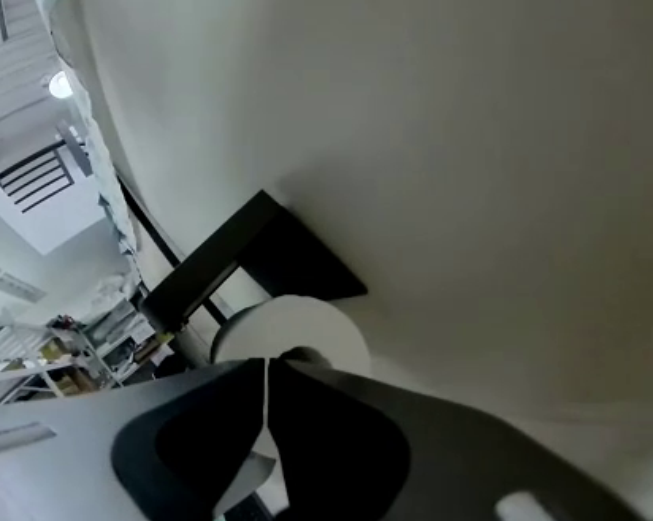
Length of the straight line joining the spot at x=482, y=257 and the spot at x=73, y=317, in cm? 374.1cm
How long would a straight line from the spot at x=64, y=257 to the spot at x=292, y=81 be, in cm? 307.2cm
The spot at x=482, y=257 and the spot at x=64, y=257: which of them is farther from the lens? the spot at x=64, y=257
